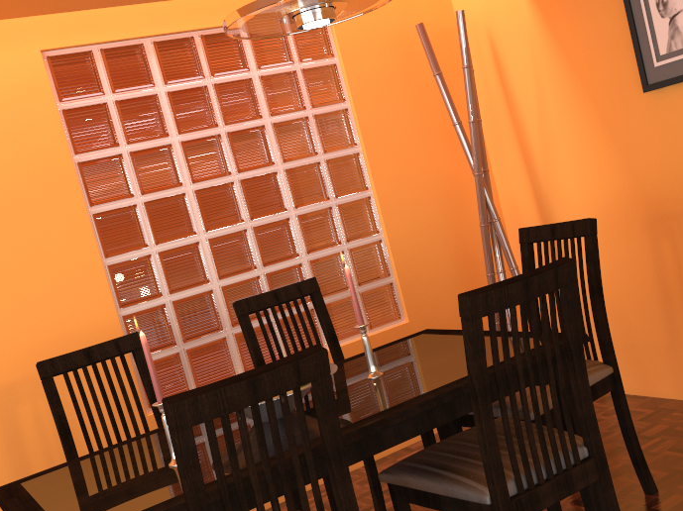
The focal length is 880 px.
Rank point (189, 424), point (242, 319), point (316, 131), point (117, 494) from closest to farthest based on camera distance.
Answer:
point (189, 424) < point (117, 494) < point (242, 319) < point (316, 131)

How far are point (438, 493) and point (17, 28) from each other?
6.67 ft

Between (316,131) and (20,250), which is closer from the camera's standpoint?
(20,250)

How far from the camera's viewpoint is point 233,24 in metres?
2.05

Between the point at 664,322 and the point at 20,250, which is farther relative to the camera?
the point at 664,322

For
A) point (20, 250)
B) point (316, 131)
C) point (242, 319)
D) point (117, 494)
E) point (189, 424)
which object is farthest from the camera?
point (316, 131)

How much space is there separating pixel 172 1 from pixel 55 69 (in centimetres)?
48

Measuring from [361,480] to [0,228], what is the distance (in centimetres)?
150

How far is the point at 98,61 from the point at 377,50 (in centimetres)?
108

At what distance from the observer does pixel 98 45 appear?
3.02m

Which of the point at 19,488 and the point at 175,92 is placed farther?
the point at 175,92

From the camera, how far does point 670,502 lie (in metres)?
2.33

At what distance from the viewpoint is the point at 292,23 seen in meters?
2.19

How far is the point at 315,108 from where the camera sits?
3.36 meters

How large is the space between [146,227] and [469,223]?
135 cm

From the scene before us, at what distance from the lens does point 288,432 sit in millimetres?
1454

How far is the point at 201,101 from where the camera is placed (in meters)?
3.16

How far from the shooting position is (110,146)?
9.86 ft

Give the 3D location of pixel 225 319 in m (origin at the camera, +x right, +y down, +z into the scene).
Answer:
(-0.41, 0.23, 3.16)

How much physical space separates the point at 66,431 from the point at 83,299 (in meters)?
0.65

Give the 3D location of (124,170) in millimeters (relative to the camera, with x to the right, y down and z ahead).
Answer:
(-732, -286, 3027)

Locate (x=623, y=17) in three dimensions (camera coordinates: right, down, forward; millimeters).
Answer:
(946, -801, 2926)

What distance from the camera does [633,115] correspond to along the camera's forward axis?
9.81 ft
